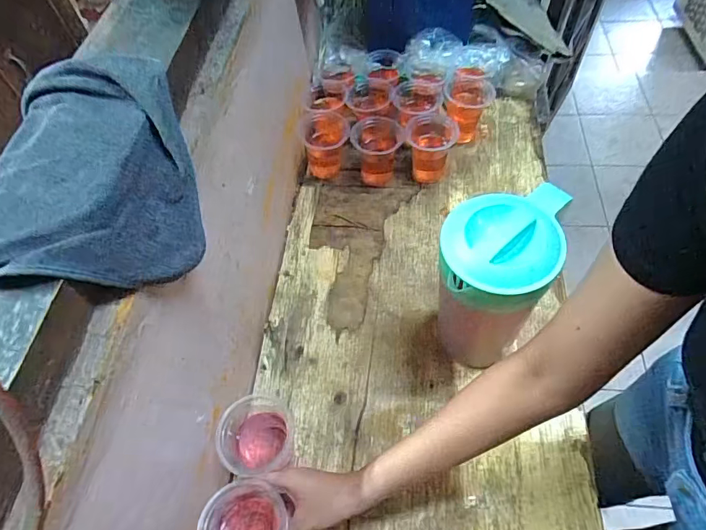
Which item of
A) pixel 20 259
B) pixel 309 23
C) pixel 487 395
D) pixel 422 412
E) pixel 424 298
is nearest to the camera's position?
pixel 20 259

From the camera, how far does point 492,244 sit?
0.457 meters

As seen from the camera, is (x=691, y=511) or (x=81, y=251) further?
(x=691, y=511)

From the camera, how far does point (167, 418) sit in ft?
1.409

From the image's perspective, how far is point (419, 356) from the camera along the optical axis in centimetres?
65.2

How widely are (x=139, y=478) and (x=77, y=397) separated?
0.377ft

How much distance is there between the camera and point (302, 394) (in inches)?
25.13

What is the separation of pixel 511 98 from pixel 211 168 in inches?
26.63

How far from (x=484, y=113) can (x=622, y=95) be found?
1581 millimetres

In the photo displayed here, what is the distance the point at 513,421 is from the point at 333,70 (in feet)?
2.360

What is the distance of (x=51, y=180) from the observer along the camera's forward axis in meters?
0.355

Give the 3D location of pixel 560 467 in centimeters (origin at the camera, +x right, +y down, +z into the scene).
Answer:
(25.3, 24.6, 56.0)

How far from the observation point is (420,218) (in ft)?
2.560

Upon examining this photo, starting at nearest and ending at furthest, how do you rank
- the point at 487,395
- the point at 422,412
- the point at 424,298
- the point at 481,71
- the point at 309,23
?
the point at 487,395 → the point at 422,412 → the point at 424,298 → the point at 309,23 → the point at 481,71

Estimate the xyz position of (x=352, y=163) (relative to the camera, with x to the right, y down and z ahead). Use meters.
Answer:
(-0.001, -0.184, 0.843)

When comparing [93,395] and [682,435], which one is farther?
[682,435]

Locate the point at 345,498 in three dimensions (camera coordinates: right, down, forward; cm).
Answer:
(-0.7, 23.3, 46.4)

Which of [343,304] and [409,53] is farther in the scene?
[409,53]

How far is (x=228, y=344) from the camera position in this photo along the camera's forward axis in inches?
22.05

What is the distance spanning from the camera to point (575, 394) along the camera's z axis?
405 mm

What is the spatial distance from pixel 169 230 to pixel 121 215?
42 millimetres

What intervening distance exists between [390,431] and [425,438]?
172 mm

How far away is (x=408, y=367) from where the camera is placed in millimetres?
647
